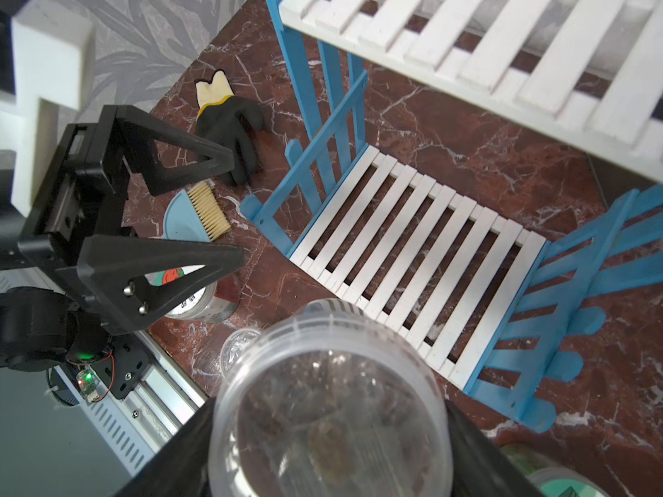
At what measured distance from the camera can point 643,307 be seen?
1.129ft

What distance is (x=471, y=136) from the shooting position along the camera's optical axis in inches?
17.49

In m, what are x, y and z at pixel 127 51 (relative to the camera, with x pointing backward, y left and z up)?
(-0.545, 0.403, 0.362)

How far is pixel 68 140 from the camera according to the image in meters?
0.172

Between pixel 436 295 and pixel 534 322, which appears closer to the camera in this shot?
pixel 534 322

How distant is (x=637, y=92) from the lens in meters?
0.130

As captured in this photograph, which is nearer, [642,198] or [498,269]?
[642,198]

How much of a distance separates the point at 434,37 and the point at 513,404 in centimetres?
24.7

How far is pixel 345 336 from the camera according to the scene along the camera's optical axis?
0.244 feet

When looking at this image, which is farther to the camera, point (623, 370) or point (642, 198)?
point (623, 370)

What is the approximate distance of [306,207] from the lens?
1.480ft

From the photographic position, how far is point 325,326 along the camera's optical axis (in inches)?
3.03

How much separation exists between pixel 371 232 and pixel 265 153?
0.239m

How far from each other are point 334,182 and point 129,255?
1.025 ft

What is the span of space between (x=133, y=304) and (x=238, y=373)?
4.88 inches

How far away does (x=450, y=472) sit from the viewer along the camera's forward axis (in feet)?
0.233

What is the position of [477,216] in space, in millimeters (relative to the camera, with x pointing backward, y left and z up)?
(-390, -202, 41)

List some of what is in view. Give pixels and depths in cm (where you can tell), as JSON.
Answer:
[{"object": "brush", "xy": [201, 211], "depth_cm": 46.9}, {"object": "seed container", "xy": [329, 399]}]
